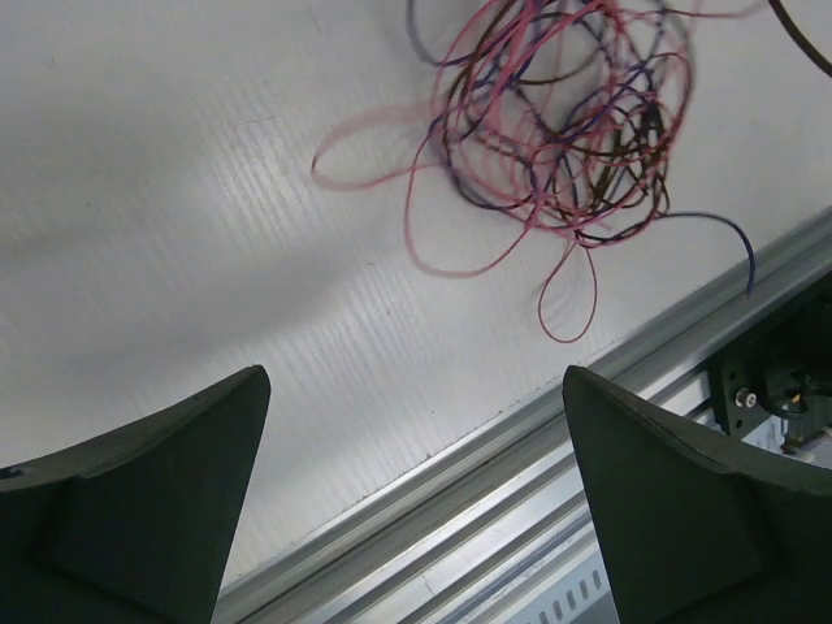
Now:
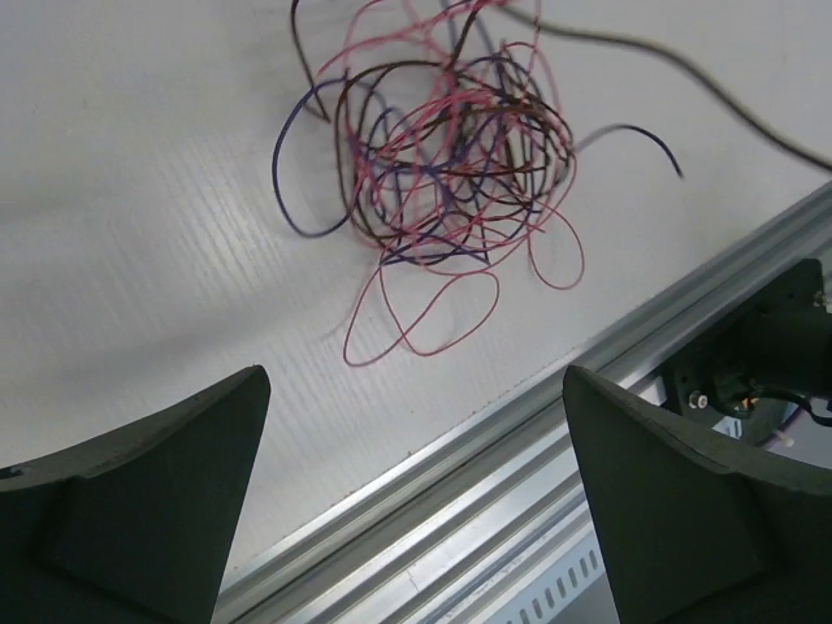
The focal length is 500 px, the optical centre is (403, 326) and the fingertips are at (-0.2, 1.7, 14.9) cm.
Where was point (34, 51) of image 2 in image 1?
out of view
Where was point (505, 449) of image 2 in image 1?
[532, 447]
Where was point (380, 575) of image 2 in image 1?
[394, 579]
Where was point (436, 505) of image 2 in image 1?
[455, 507]
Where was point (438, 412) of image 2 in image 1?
[461, 413]
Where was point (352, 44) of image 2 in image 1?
out of view
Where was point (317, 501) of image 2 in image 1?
[328, 505]
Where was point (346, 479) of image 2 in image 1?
[359, 482]
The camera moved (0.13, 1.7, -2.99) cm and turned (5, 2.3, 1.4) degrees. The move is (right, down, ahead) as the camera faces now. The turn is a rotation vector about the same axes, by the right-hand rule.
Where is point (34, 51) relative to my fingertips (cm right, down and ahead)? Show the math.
Same point in image 1: out of view, so can't triangulate
Estimated depth: about 18.5 cm
Right of the camera = (x - centre x) * depth / focal length = (34 - 403) * 18.5 / 500 = -13.7 cm
Down from the camera = (y - centre y) * depth / focal length = (51 - 326) * 18.5 / 500 = -10.2 cm
From the fingertips = (right, down, depth) - fingertips = (-13.7, -10.2, 18.5) - (-0.2, 1.7, 14.9) = (-13.5, -11.9, 3.6) cm
Would closing now pinch that exact spot? no
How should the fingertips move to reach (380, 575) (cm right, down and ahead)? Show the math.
Same point in image 1: (394, 579)
Lens distortion: small
With the camera's turn undone = (394, 579) rotated by (-5, -2.3, -1.4) degrees = (380, 637)
Disparity in y = 637 - 575 = 62 px
Pixels from centre = 637 - 326 = 311 px
Depth = (focal length * move down - pixels from centre * move ahead) / disparity = (500 * 1.7 - 311 * (-2.99)) / 62 = (850 - (-929.89)) / 62 = 1779.89 / 62 = 28.7 cm
Right of the camera = (x - centre x) * depth / focal length = (380 - 403) * 28.7 / 500 = -1.3 cm
Down from the camera = (y - centre y) * depth / focal length = (575 - 326) * 28.7 / 500 = 14.3 cm
From the fingertips = (right, down, depth) - fingertips = (-1.3, 14.3, 28.7) - (-0.2, 1.7, 14.9) = (-1.1, 12.6, 13.8) cm
Would closing now pinch that exact spot? no
